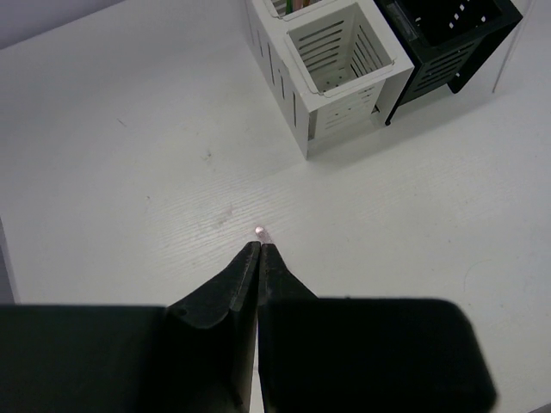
The white caddy at [352, 116] lies at roughly 37.7 centimeters from the camera.
Ranking the spot at pixel [232, 45] and the spot at pixel [411, 19] by depth, the farther comes out as the spot at pixel [232, 45].
The nearer to the camera, of the spot at pixel [58, 78] and the spot at pixel [198, 283], is the spot at pixel [198, 283].
